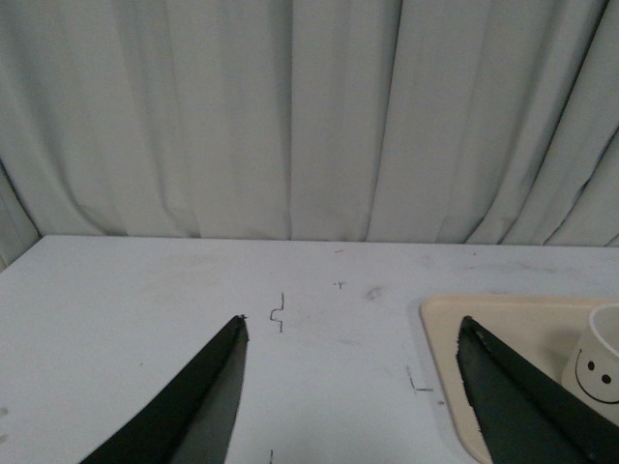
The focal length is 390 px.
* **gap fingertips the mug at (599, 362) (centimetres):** 33.8
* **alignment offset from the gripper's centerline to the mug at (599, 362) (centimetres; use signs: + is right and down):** (23.9, 18.6)
